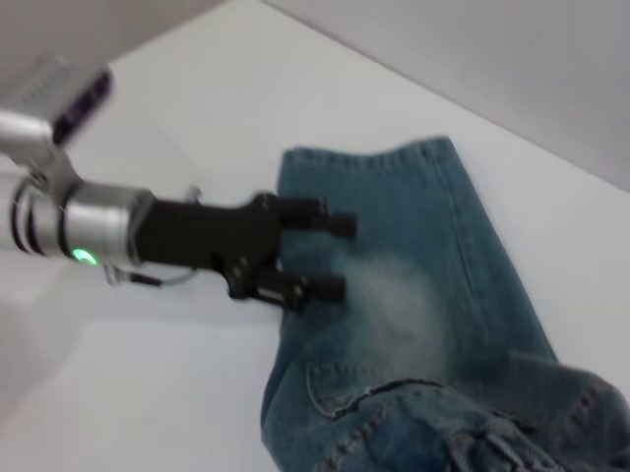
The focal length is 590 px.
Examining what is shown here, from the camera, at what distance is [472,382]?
42.7 cm

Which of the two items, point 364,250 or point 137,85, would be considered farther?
point 137,85

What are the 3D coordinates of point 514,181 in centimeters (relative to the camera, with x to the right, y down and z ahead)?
(17.3, -5.0, 53.9)

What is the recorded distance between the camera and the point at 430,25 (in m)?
0.575

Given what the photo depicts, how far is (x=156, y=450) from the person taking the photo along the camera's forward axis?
0.434 meters

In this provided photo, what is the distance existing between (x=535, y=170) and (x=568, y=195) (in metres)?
0.040

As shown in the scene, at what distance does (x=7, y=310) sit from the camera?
548mm

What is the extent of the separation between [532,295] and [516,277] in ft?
0.061

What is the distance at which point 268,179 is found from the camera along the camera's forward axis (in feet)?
1.930

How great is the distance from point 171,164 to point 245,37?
0.776ft

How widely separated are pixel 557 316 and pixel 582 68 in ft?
0.623

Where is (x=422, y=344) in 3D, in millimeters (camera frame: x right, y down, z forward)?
(76, 81, 449)

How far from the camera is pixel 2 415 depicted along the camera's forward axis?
1.571ft

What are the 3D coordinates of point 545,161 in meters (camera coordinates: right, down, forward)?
(0.203, -0.069, 0.545)

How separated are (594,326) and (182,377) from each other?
31.3 centimetres

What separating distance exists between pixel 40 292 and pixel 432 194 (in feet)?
1.208

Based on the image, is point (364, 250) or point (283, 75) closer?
point (364, 250)

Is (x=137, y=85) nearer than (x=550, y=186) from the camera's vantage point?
No

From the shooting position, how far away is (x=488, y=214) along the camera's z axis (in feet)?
1.716

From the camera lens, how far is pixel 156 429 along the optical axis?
44.5 cm

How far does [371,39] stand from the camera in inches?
26.30
